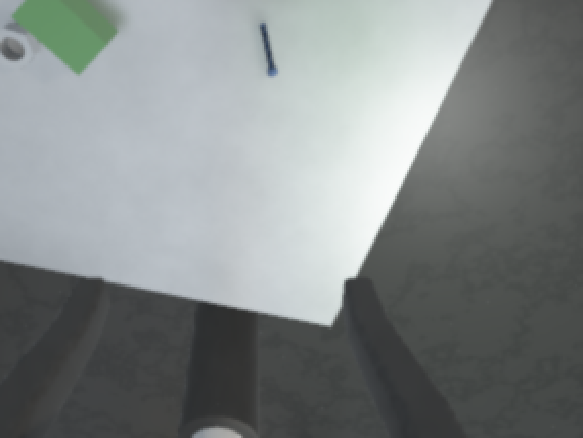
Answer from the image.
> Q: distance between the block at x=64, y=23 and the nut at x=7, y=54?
63 mm
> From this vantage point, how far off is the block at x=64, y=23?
315 mm or so.
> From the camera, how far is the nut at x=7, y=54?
Roughly 346 mm from the viewpoint.
